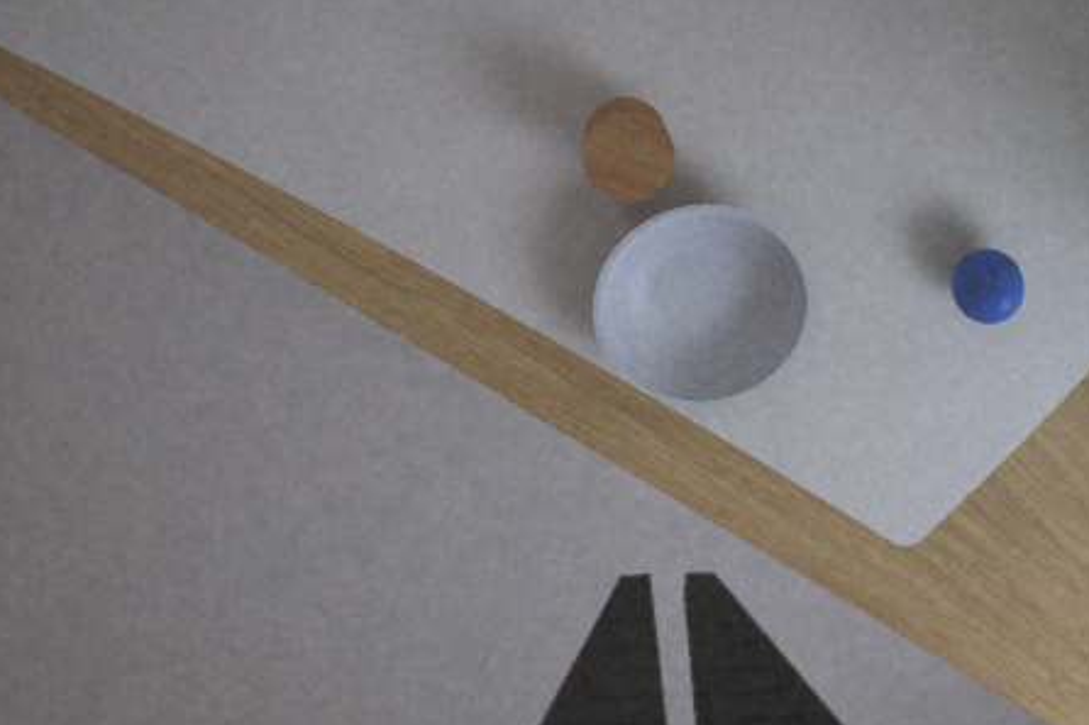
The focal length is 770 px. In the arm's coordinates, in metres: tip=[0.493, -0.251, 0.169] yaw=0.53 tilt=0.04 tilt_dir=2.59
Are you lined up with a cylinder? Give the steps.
Cylinder: pixel (628, 150)
Where the gripper would land: (625, 170)
Gap right in the image ≈ 0.001 m
Gap up in the image ≈ 0.008 m
Image right, in the arm's axes = (cos(yaw), sin(yaw)) = (cos(0.53), sin(0.53)) = (0.863, 0.506)
Image up, in the arm's axes = (-sin(yaw), cos(yaw)) = (-0.506, 0.863)
Move = gap right * image right + gap up * image up = 0.001 * (0.863, 0.506) + 0.008 * (-0.506, 0.863) = (-0.003, 0.007) m
New position = tip + move = (0.493, -0.251) + (-0.003, 0.007) = (0.490, -0.244) m
Length of the move = sqrt((-0.003)^2 + 0.007^2) = 0.008 m
Lined up (within 0.02 m)? 0.008 < 0.02, so yes
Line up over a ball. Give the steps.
Ball: pixel (987, 286)
Where the gripper would land: (625, 170)
Gap right in the image ≈ 0.179 m
Gap up in the image ≈ -0.052 m
Image right, in the arm's axes = (cos(yaw), sin(yaw)) = (cos(0.53), sin(0.53)) = (0.863, 0.506)
Image up, in the arm's axes = (-sin(yaw), cos(yaw)) = (-0.506, 0.863)
Move = gap right * image right + gap up * image up = 0.179 * (0.863, 0.506) + (-0.052) * (-0.506, 0.863) = (0.181, 0.046) m
New position = tip + move = (0.493, -0.251) + (0.181, 0.046) = (0.674, -0.205) m
Length of the move = sqrt(0.181^2 + 0.046^2) = 0.187 m
Lined up to begin with (within 0.02 m)? 0.187 >= 0.02, so no
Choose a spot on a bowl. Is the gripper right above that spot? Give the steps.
Bowl: pixel (701, 306)
Where the gripper would land: (625, 170)
Gap right in the image ≈ 0.040 m
Gap up in the image ≈ -0.082 m
Image right, in the arm's axes = (cos(yaw), sin(yaw)) = (cos(0.53), sin(0.53)) = (0.863, 0.506)
Image up, in the arm's axes = (-sin(yaw), cos(yaw)) = (-0.506, 0.863)
Move = gap right * image right + gap up * image up = 0.040 * (0.863, 0.506) + (-0.082) * (-0.506, 0.863) = (0.076, -0.051) m
New position = tip + move = (0.493, -0.251) + (0.076, -0.051) = (0.569, -0.302) m
Length of the move = sqrt(0.076^2 + (-0.051)^2) = 0.092 m
Lined up (within 0.02 m)? 0.092 >= 0.02, so no
